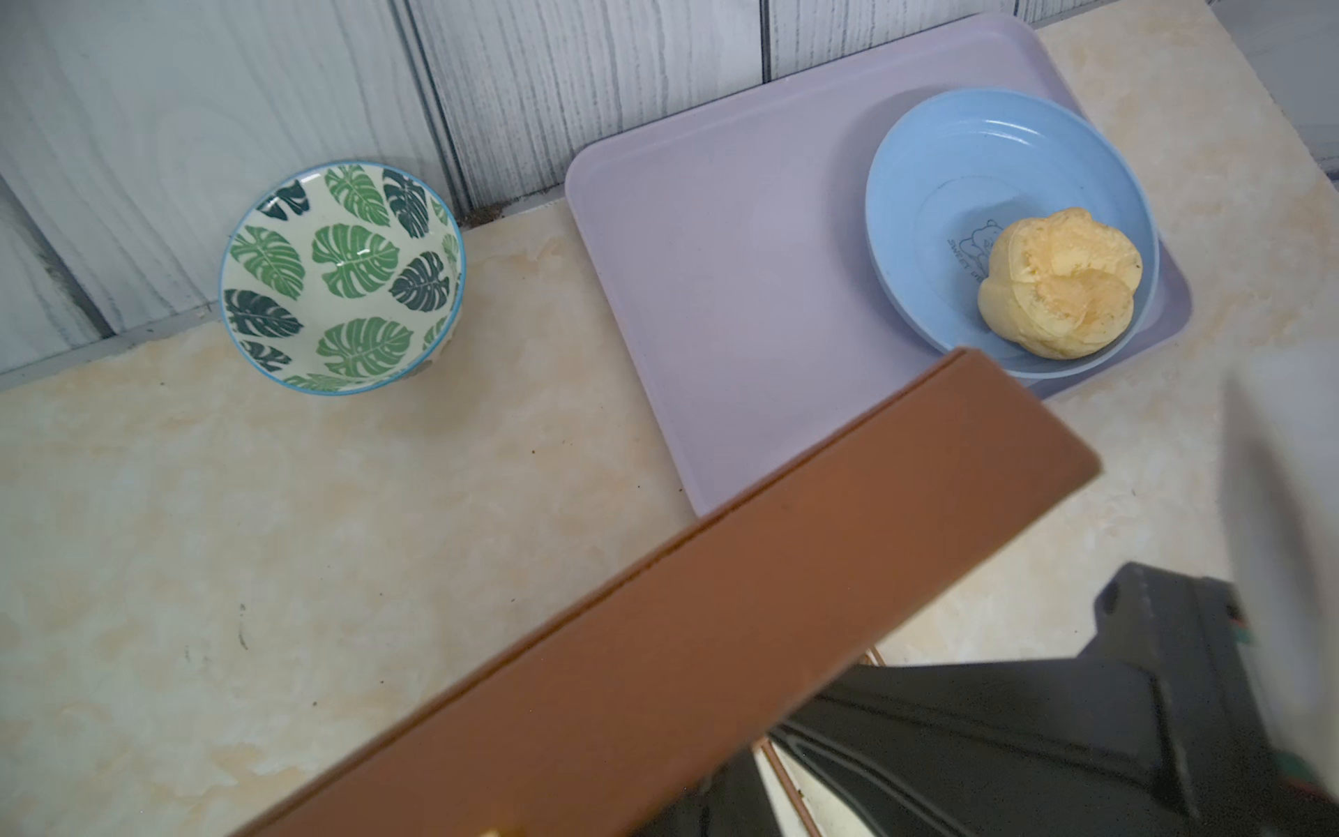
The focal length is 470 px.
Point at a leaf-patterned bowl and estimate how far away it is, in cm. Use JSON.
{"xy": [341, 277], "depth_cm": 28.3}
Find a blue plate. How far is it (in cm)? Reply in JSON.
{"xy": [987, 158], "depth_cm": 34.0}
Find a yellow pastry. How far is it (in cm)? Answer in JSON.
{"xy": [1067, 266], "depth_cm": 29.5}
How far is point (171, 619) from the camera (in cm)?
25.4
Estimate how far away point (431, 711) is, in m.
0.07
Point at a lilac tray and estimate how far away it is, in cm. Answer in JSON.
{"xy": [718, 201], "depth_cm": 32.5}
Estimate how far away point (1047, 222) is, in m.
0.29
